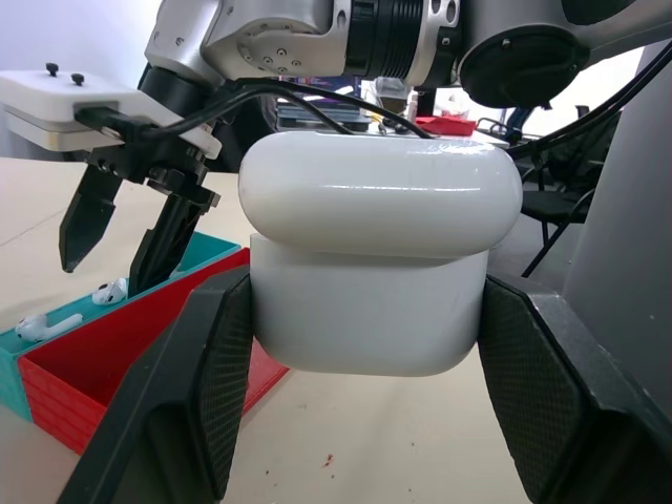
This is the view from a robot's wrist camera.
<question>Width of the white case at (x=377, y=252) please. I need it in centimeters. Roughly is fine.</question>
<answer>5 centimeters</answer>
